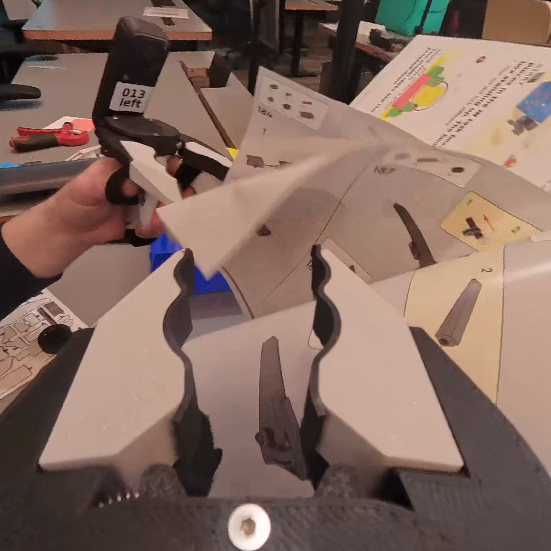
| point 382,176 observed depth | 24 centimetres |
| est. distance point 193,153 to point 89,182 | 10 centimetres |
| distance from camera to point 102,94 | 32 centimetres |
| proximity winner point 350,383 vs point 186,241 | point 350,383 |
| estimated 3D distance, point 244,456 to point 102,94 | 34 centimetres |
